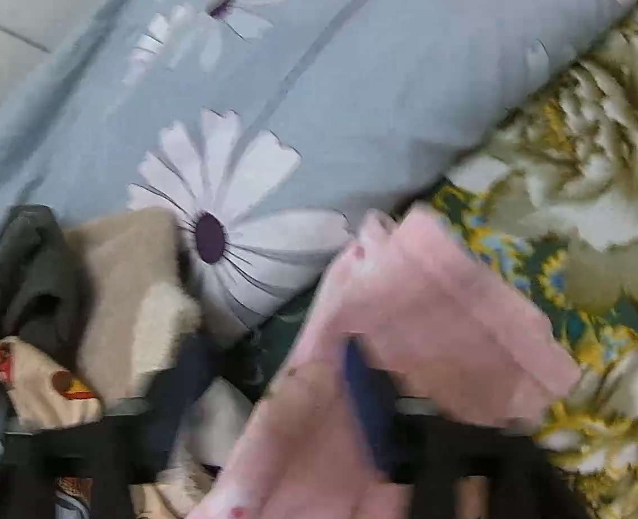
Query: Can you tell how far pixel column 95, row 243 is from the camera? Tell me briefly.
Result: Seen from the camera, pixel column 95, row 243 lies at a depth of 24.4cm.
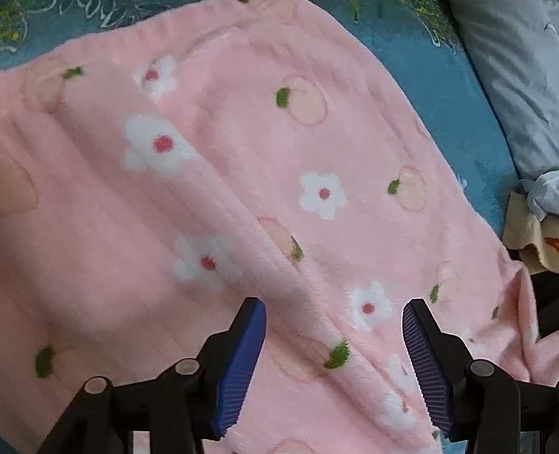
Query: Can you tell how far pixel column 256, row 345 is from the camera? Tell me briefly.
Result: Seen from the camera, pixel column 256, row 345 lies at a depth of 10.5cm.
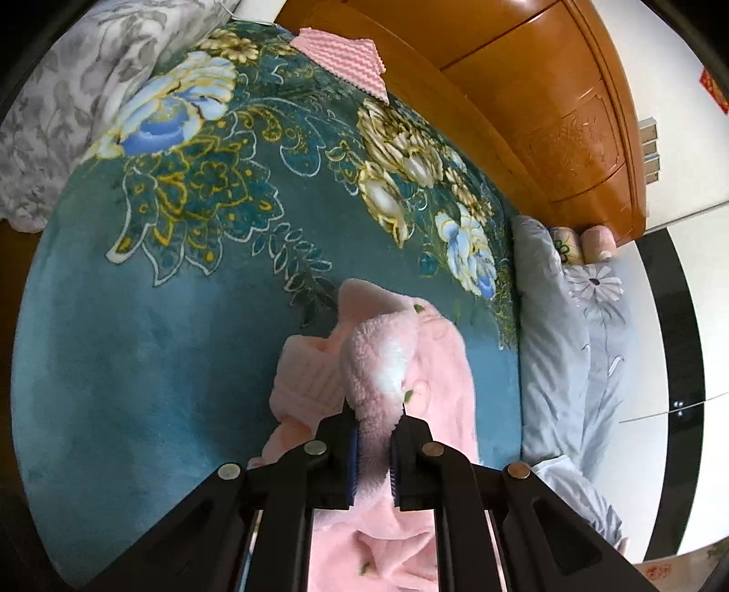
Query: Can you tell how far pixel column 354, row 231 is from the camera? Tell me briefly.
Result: Seen from the camera, pixel column 354, row 231 lies at a depth of 29.1cm.
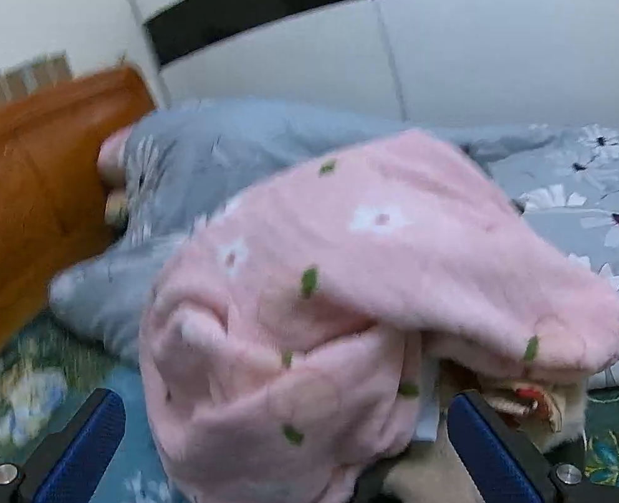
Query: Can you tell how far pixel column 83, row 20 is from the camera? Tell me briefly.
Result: Seen from the camera, pixel column 83, row 20 lies at a depth of 115.3cm.
